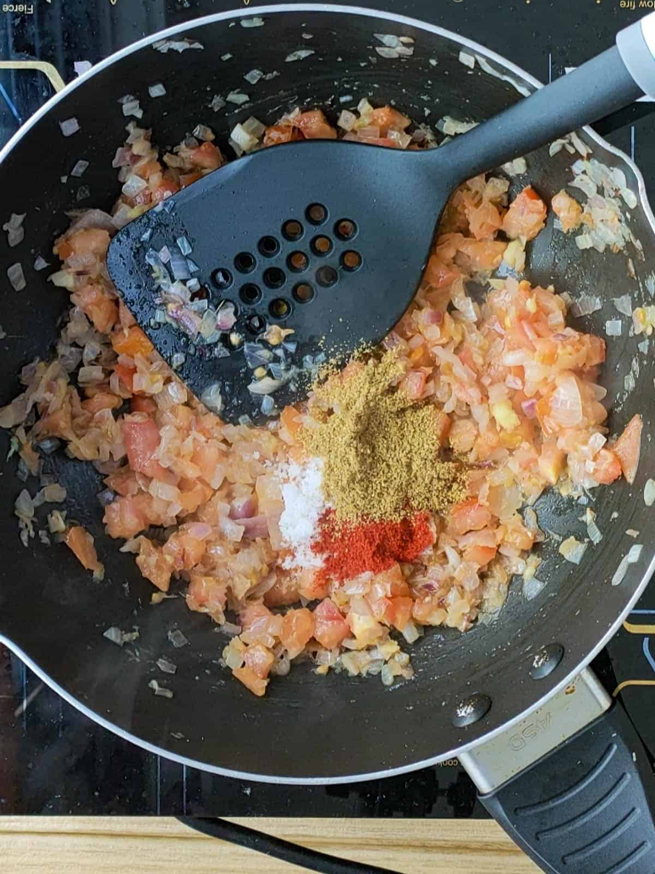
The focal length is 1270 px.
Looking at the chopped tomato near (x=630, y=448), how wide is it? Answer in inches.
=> 0.4
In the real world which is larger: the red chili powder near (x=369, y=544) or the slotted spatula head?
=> slotted spatula head
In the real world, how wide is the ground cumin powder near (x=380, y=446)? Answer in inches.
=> 2.2
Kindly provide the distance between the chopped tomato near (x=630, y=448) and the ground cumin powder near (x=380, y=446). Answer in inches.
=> 3.3
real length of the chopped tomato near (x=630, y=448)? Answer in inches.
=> 0.9
